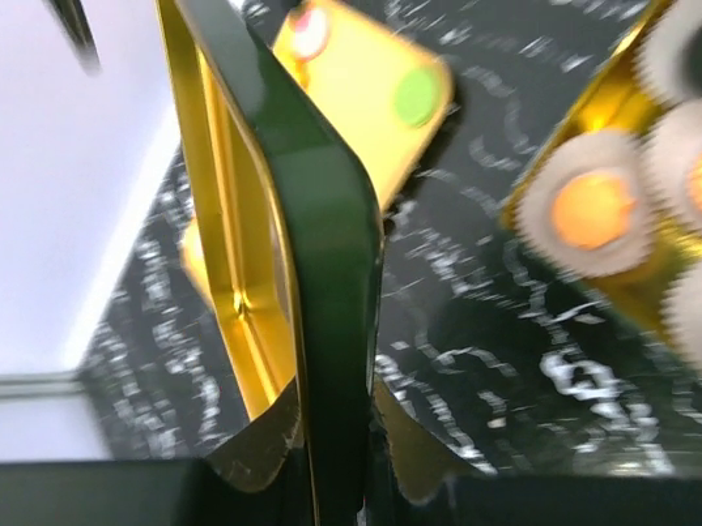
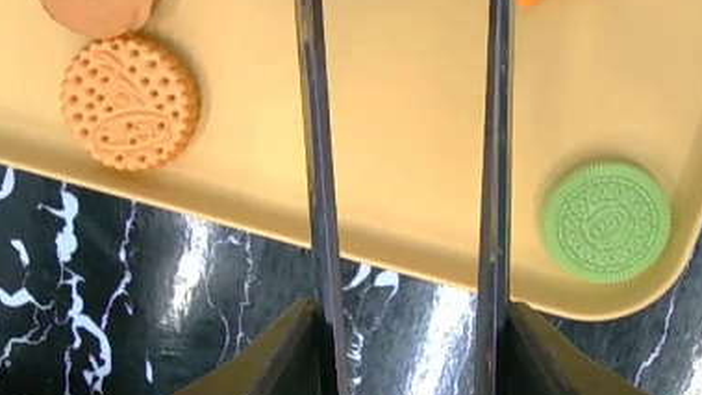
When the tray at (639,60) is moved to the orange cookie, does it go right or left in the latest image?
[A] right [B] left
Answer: B
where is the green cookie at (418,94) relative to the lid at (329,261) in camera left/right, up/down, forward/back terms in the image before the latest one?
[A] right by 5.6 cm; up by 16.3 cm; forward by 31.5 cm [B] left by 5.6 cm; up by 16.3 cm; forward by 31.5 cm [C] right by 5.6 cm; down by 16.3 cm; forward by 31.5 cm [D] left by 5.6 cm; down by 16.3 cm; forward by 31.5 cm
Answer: A
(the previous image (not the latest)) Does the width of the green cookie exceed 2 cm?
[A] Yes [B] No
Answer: A
